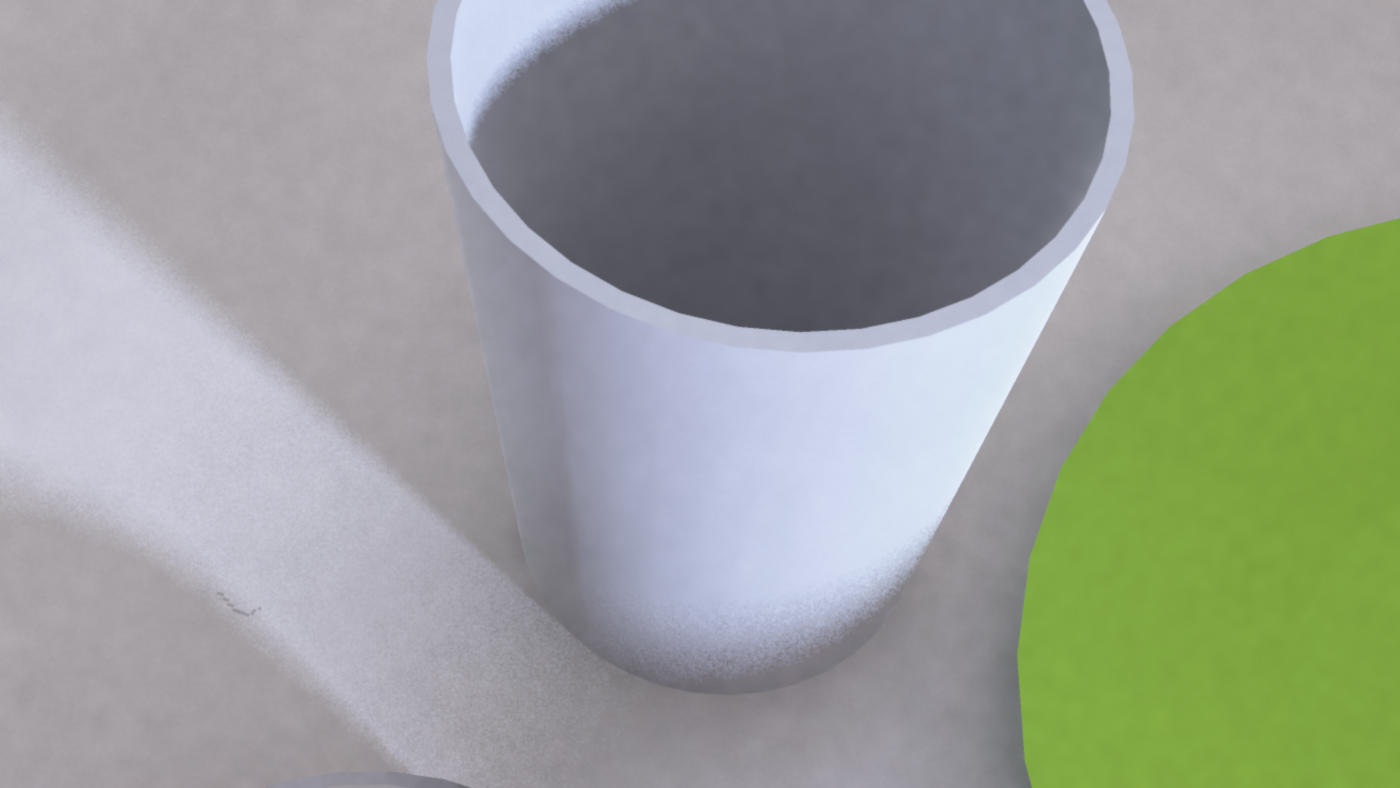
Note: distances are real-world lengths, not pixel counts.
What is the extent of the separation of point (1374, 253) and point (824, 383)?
0.163m

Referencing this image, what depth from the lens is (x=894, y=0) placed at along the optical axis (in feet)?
1.304

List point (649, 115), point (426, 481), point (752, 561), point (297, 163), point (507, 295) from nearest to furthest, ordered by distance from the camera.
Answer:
point (507, 295) < point (752, 561) < point (649, 115) < point (426, 481) < point (297, 163)

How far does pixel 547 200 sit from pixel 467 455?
57 mm

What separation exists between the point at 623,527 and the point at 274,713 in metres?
0.072

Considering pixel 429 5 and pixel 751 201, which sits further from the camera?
pixel 429 5

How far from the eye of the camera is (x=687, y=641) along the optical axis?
16.20 inches

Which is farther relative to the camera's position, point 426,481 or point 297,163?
point 297,163

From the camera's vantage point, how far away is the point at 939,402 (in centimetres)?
35.5

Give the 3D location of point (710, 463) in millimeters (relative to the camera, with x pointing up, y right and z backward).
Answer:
(-9, 1, -359)

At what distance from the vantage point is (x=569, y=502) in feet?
1.278

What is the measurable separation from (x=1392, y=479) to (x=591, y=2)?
0.517 feet

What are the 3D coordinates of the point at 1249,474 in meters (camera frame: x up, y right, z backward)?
(-0.013, 0.088, -0.446)

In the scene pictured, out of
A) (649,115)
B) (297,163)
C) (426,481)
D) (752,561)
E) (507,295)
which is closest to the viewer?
(507,295)

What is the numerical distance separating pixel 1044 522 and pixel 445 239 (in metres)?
0.115

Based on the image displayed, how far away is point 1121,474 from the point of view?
439 mm

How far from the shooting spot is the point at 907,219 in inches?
16.59

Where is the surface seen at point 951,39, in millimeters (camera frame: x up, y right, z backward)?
(50, 36, -395)

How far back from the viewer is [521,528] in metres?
0.426

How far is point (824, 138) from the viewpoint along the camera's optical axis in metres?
0.421

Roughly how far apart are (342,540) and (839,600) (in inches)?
3.32

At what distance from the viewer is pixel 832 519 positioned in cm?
37.6

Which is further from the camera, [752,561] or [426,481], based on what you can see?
[426,481]
